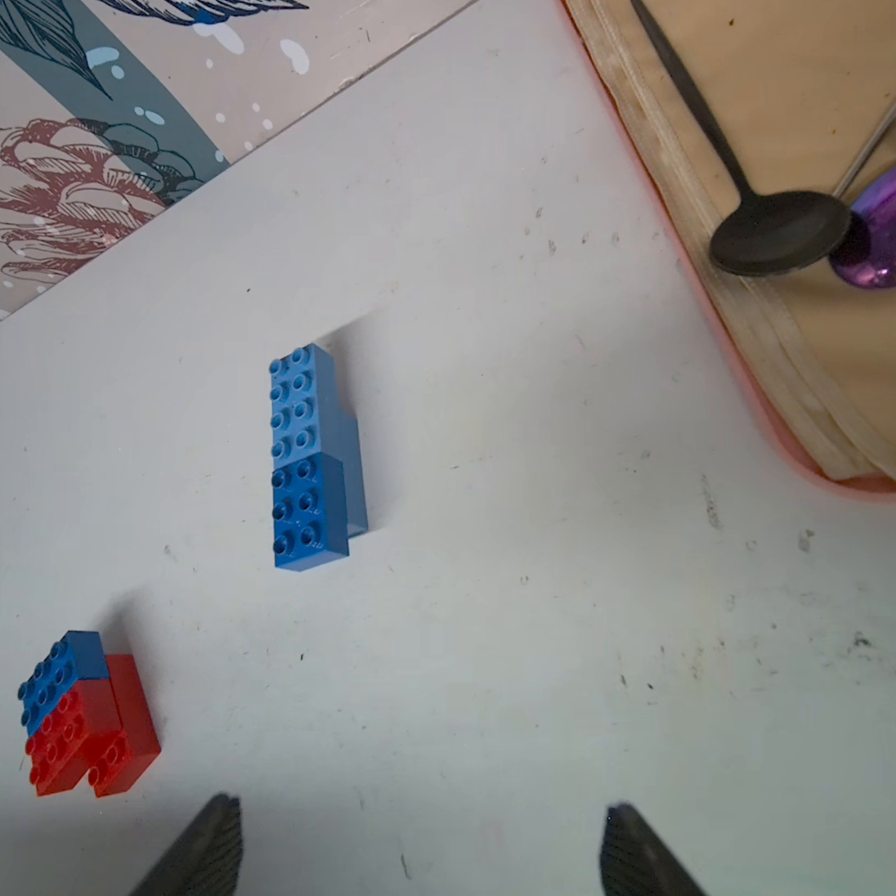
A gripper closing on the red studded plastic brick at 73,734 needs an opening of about 3.5 centimeters.
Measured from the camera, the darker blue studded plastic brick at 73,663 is 30.8 centimeters away.
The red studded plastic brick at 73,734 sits 29.5 centimeters from the camera.
